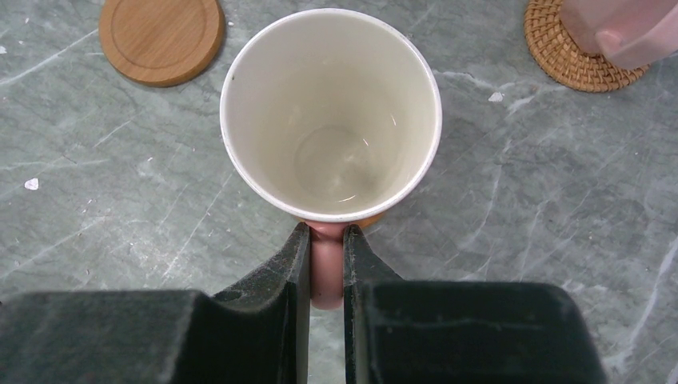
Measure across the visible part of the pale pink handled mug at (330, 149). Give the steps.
Real size ≈ 7.5 cm
Edges: (256, 192), (437, 88)
Size in pixels = √((437 − 256)² + (192 − 88)²) = 209 px
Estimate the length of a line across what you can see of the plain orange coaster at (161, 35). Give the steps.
Real size ≈ 8.6 cm
Edges: (101, 43), (220, 43)
Size in pixels = 220 − 101 = 119 px
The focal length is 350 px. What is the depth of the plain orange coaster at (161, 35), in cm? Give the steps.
Depth = focal length × real size / size in pixels = 350 × 8.6 / 119 = 25.3 cm
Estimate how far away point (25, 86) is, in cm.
25.1
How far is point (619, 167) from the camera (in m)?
0.240
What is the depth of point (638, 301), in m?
0.229
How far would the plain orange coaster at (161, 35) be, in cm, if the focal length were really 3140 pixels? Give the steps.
Depth = focal length × real size / size in pixels = 3140 × 8.6 / 119 = 226.9 cm
